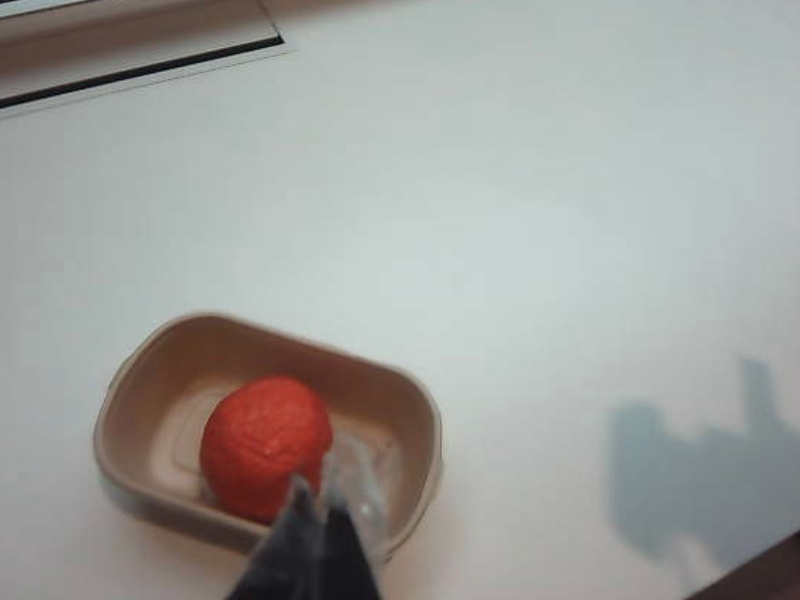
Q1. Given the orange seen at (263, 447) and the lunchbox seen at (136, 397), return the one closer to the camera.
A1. The orange

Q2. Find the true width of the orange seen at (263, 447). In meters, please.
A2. 0.073 m

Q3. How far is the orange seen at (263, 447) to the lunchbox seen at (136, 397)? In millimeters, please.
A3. 103 mm

